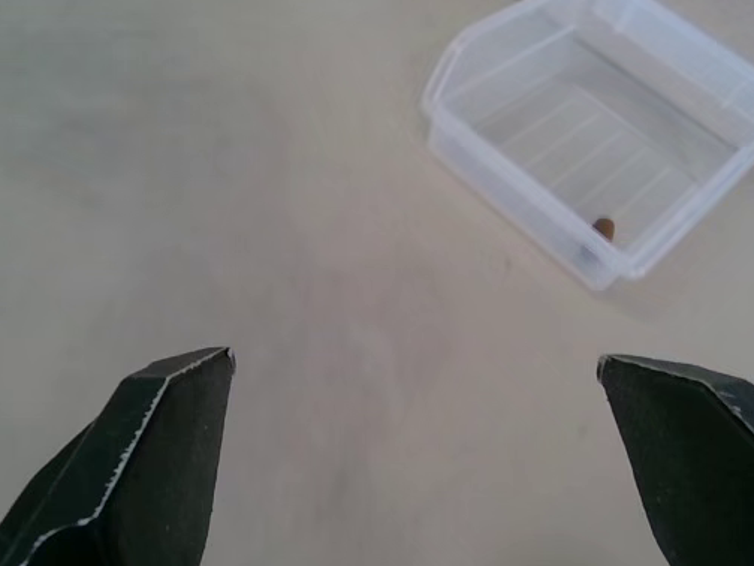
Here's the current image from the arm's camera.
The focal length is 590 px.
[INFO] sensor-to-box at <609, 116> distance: 278 mm
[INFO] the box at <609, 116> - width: 108 mm
